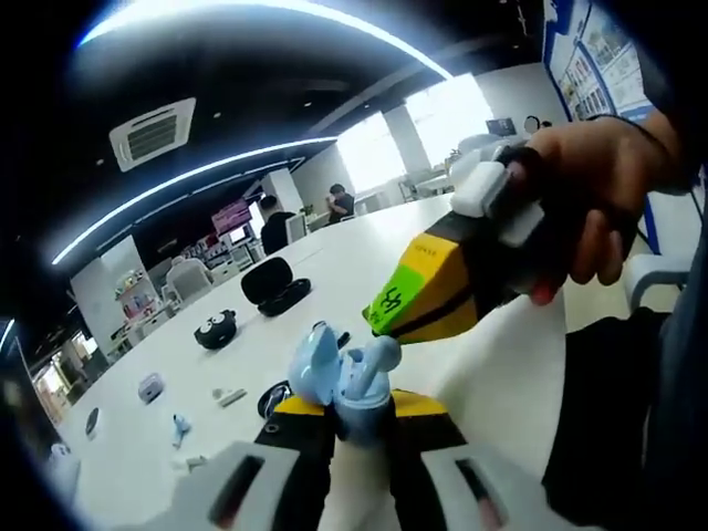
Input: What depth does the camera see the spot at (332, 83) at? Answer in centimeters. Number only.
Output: 264
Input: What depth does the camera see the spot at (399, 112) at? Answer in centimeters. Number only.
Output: 381
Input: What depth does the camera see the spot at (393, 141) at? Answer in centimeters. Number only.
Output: 428
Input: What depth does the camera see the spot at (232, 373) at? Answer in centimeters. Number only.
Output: 21
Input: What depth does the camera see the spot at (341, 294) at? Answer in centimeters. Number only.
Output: 29
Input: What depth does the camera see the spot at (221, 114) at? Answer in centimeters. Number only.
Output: 207
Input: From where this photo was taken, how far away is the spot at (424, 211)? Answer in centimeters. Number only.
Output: 60
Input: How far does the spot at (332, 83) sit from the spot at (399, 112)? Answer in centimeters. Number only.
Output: 175
